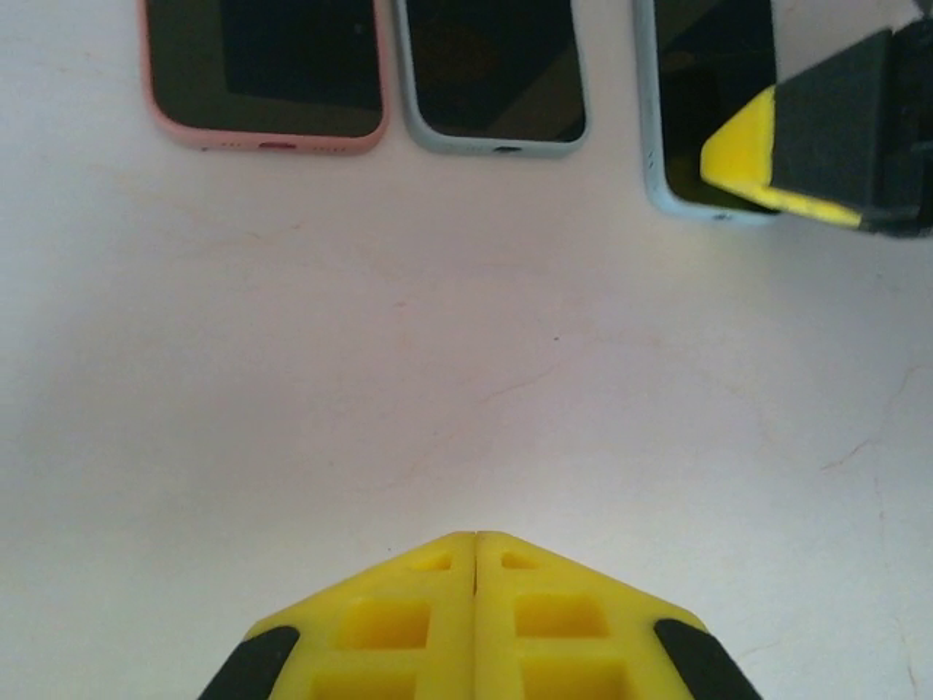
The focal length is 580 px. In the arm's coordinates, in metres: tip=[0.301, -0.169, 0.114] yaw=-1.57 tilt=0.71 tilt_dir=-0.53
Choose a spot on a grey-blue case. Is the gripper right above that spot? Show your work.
Grey-blue case: at (493, 73)
Where the gripper would land: (355, 502)
Error right in the picture ≈ 0.046 m
Error up in the picture ≈ 0.152 m
Picture right, in the arm's axes = (cos(yaw), sin(yaw)) = (cos(-1.57), sin(-1.57)) = (0.001, -1.000)
Picture up, in the arm's axes = (-sin(yaw), cos(yaw)) = (1.000, 0.001)
Move = error right * picture right + error up * picture up = 0.046 * (0.001, -1.000) + 0.152 * (1.000, 0.001) = (0.152, -0.046) m
Target = tip + move = (0.301, -0.169) + (0.152, -0.046) = (0.453, -0.215) m
Distance to move = sqrt(0.152^2 + (-0.046)^2) = 0.159 m
Lined up (within 0.02 m)? 0.159 >= 0.02, so no
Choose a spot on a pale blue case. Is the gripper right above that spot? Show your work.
Pale blue case: at (653, 131)
Where the gripper would land: (355, 502)
Error right in the picture ≈ 0.122 m
Error up in the picture ≈ 0.147 m
Picture right, in the arm's axes = (cos(yaw), sin(yaw)) = (cos(-1.57), sin(-1.57)) = (0.001, -1.000)
Picture up, in the arm's axes = (-sin(yaw), cos(yaw)) = (1.000, 0.001)
Move = error right * picture right + error up * picture up = 0.122 * (0.001, -1.000) + 0.147 * (1.000, 0.001) = (0.147, -0.122) m
Target = tip + move = (0.301, -0.169) + (0.147, -0.122) = (0.448, -0.291) m
Distance to move = sqrt(0.147^2 + (-0.122)^2) = 0.191 m
Lined up (within 0.02 m)? 0.191 >= 0.02, so no
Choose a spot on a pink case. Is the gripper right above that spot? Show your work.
Pink case: at (266, 73)
Where the gripper would land: (355, 502)
Error right in the picture ≈ -0.033 m
Error up in the picture ≈ 0.134 m
Picture right, in the arm's axes = (cos(yaw), sin(yaw)) = (cos(-1.57), sin(-1.57)) = (0.001, -1.000)
Picture up, in the arm's axes = (-sin(yaw), cos(yaw)) = (1.000, 0.001)
Move = error right * picture right + error up * picture up = -0.033 * (0.001, -1.000) + 0.134 * (1.000, 0.001) = (0.134, 0.033) m
Target = tip + move = (0.301, -0.169) + (0.134, 0.033) = (0.435, -0.136) m
Distance to move = sqrt(0.134^2 + 0.033^2) = 0.138 m
Lined up (within 0.02 m)? 0.138 >= 0.02, so no
